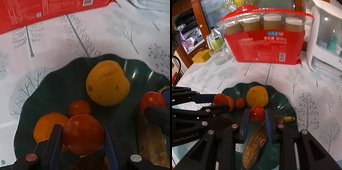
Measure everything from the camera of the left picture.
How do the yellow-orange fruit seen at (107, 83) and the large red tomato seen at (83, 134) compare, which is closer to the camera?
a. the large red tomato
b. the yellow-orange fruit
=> a
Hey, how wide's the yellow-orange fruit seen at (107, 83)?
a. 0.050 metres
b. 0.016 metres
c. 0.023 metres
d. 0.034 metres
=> a
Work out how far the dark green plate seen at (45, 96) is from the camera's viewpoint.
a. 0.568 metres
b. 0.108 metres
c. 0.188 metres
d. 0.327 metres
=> c
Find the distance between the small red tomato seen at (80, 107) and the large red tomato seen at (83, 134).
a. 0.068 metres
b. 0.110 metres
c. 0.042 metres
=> a
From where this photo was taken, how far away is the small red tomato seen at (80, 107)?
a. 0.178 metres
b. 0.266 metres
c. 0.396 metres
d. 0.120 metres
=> a
